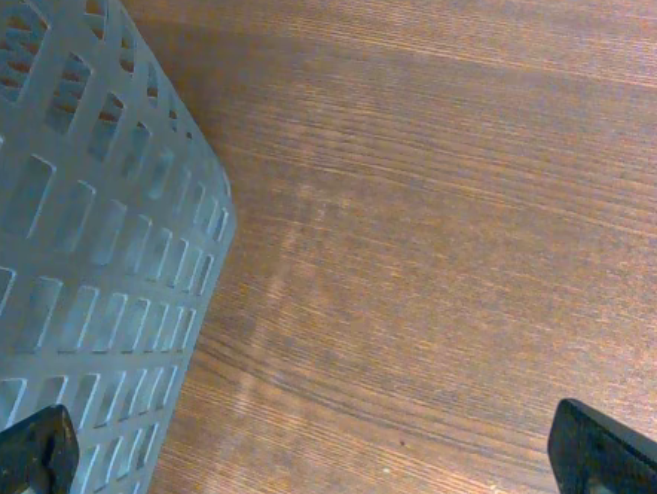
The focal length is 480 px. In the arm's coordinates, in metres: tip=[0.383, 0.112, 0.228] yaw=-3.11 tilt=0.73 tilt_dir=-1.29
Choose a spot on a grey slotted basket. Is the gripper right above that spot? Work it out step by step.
Grey slotted basket: at (39, 220)
Spot straight below the gripper: (394, 396)
Offset right in the image: about -0.101 m
Offset up in the image: about 0.060 m
Image right, in the arm's axes = (cos(yaw), sin(yaw)) = (cos(-3.11), sin(-3.11)) = (-1.000, -0.032)
Image up, in the arm's axes = (-sin(yaw), cos(yaw)) = (0.032, -1.000)
Move = offset right * image right + offset up * image up = -0.101 * (-1.000, -0.032) + 0.060 * (0.032, -1.000) = (0.103, -0.057) m
New position = tip + move = (0.383, 0.112) + (0.103, -0.057) = (0.486, 0.055) m
Length of the move = sqrt(0.103^2 + (-0.057)^2) = 0.118 m
Lined up (within 0.02 m)? 0.118 >= 0.02, so no
